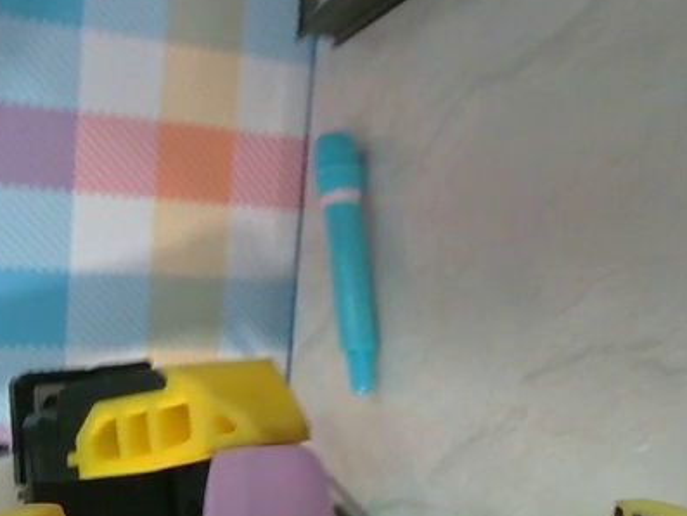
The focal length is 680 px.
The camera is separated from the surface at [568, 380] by 36.4 centimeters.
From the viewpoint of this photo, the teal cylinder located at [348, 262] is 58.8 centimeters away.
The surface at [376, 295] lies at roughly 59.2 centimeters from the camera.
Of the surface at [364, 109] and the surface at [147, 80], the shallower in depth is the surface at [364, 109].
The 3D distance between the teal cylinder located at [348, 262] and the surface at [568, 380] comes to 26.0 centimeters.
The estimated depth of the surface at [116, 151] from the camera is 75.4 centimeters.
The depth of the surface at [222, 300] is 81.2 centimeters.
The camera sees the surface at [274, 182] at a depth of 82.5 centimeters.
